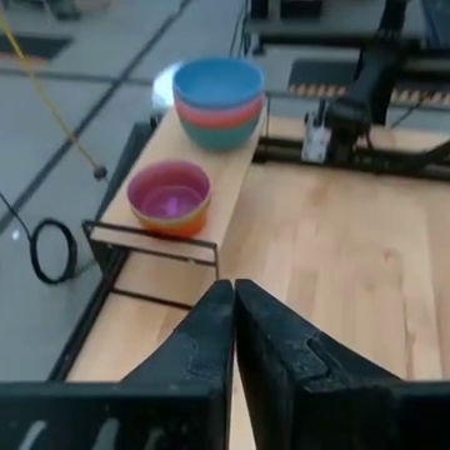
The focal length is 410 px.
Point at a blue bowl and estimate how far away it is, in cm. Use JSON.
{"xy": [218, 83], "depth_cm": 71.8}
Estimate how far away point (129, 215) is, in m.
0.630
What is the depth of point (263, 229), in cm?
80.3
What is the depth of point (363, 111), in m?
0.784
